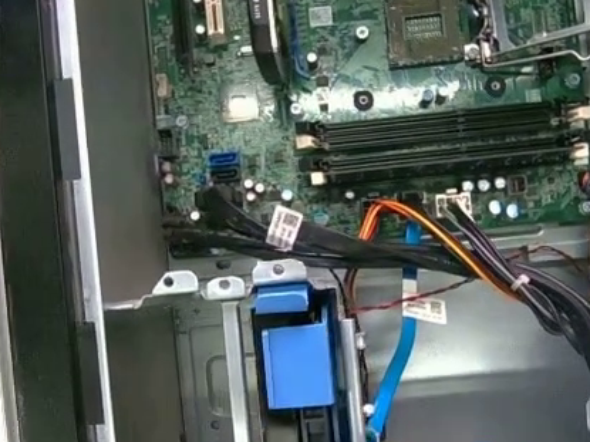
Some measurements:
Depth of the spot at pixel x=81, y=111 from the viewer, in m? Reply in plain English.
From the lens, the spot at pixel x=81, y=111 is about 0.181 m away.

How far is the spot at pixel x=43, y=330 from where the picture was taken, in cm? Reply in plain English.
Seen from the camera, the spot at pixel x=43, y=330 lies at a depth of 16.9 cm.

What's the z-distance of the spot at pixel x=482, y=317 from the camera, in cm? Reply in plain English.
The z-distance from the camera to the spot at pixel x=482, y=317 is 32.9 cm.

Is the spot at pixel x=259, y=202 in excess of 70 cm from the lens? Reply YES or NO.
NO

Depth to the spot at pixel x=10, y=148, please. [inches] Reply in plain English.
Looking through the camera, the spot at pixel x=10, y=148 is about 6.9 in away.

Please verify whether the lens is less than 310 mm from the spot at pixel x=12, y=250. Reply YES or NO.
YES

